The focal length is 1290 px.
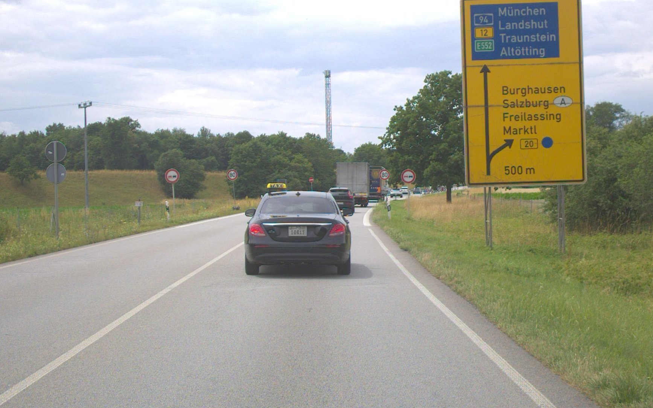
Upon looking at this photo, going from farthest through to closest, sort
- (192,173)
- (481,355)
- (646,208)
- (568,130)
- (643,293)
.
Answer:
1. (192,173)
2. (646,208)
3. (568,130)
4. (643,293)
5. (481,355)

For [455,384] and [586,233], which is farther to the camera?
[586,233]

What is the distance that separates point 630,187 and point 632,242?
4.42 metres

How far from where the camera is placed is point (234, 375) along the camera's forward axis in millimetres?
10592

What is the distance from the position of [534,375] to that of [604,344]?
1.43m

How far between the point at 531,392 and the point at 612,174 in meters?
31.0

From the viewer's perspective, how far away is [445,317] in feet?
50.3

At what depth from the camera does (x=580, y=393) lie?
970 cm

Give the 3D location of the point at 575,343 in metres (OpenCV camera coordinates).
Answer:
(2.25, 1.26, 11.69)

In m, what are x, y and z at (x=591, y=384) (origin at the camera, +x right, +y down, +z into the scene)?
(2.01, 1.36, 9.77)

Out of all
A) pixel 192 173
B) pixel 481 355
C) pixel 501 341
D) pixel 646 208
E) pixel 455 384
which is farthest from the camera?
pixel 192 173

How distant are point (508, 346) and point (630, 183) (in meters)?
26.2

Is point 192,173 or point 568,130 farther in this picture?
point 192,173

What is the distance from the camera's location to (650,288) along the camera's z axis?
65.4ft

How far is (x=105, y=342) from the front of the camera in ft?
42.1

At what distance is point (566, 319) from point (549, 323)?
73cm

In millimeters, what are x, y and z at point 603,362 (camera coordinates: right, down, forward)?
(2227, 1269, 10375)

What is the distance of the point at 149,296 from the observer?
18.2 meters

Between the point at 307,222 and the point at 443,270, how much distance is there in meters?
3.43

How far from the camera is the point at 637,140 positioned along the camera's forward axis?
1592 inches

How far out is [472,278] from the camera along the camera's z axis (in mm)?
20451

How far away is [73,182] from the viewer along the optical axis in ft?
124

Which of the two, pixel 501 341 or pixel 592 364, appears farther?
pixel 501 341
